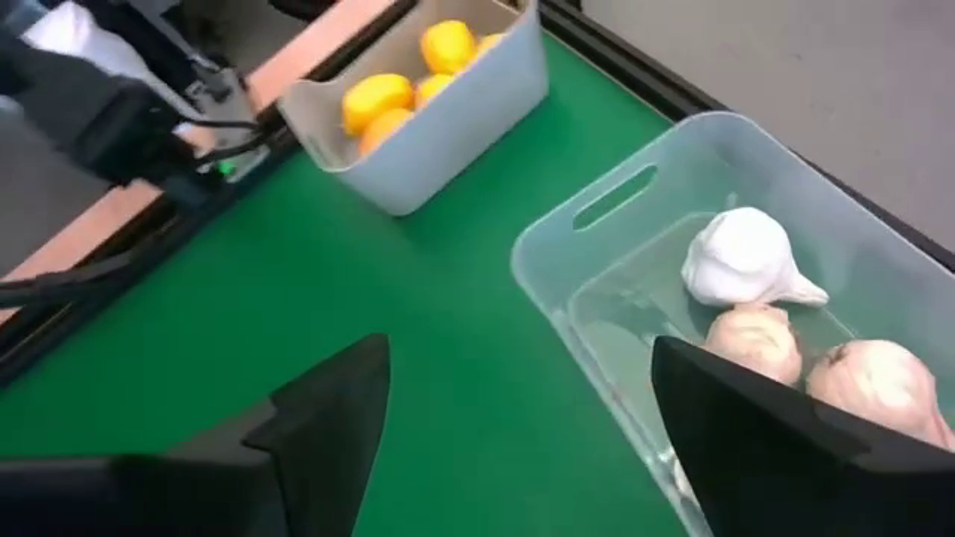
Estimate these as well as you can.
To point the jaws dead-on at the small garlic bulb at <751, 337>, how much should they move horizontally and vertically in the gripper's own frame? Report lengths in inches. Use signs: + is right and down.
(4.7, 2.1)
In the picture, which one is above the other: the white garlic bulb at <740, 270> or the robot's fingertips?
the white garlic bulb at <740, 270>
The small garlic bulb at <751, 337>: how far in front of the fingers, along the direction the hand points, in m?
0.108
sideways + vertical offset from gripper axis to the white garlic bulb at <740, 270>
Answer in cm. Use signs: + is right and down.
(11.6, 2.5)
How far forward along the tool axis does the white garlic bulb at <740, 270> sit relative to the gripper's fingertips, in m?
0.121
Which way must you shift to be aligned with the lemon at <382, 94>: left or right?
left
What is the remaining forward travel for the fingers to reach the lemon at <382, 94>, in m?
0.322
